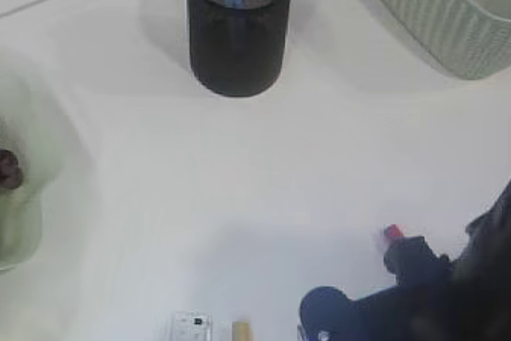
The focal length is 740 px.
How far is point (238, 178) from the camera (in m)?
0.593
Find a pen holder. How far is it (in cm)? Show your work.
Location: (238, 15)
Opposite edges: (188, 17), (288, 10)
Apparent size = √((288 - 188)² + (17 - 10)²) = 100 px
Real size ≈ 7.5 cm
Distance from the camera = focal length × real size / apparent size = 740 × 7.5 / 100 = 55.5 cm
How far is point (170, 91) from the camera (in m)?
0.622
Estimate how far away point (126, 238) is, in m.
0.566
